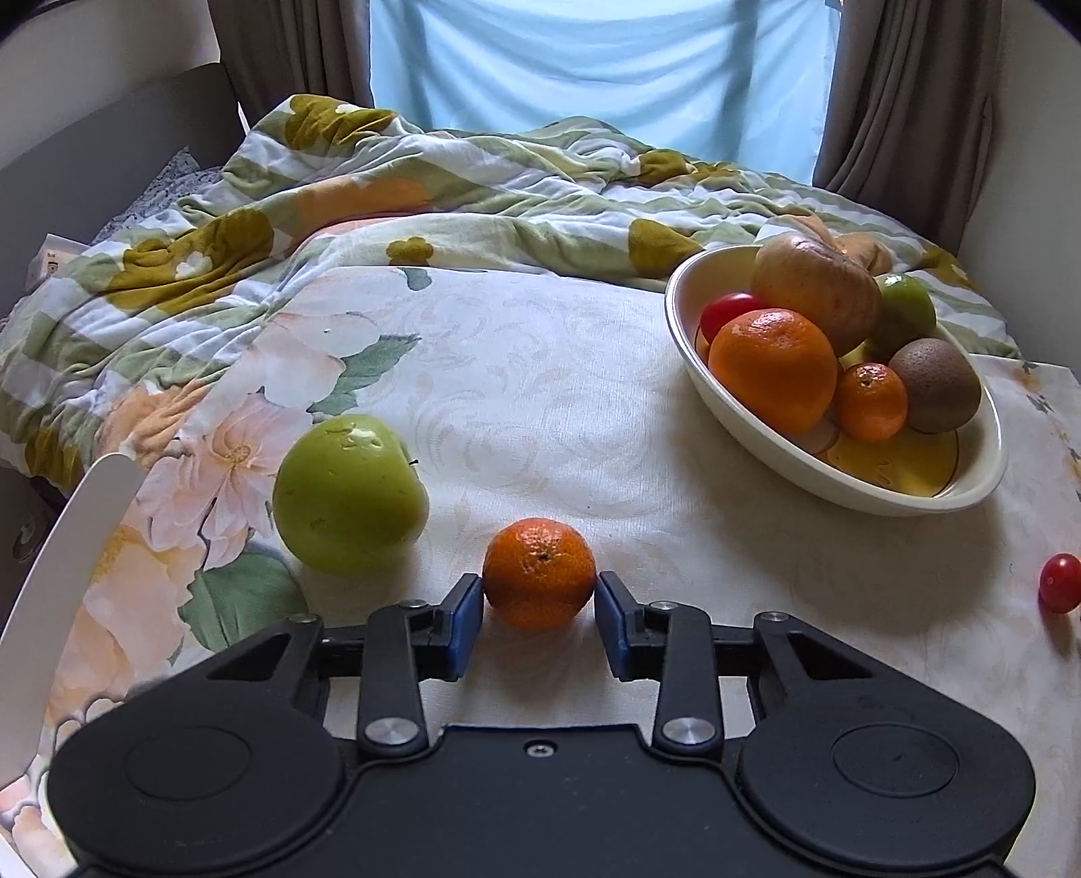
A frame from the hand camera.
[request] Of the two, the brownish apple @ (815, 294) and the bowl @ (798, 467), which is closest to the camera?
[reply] That would be the bowl.
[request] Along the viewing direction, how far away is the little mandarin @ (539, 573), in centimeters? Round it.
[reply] Close to 14 centimeters.
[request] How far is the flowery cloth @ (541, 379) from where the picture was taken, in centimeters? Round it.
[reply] Estimated at 23 centimeters.
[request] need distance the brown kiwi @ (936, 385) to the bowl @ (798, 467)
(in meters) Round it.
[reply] About 0.11 meters, straight-line.
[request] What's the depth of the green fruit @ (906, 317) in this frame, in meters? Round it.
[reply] Close to 0.21 meters.
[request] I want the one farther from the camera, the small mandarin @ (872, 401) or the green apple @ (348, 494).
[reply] I'd go with the small mandarin.
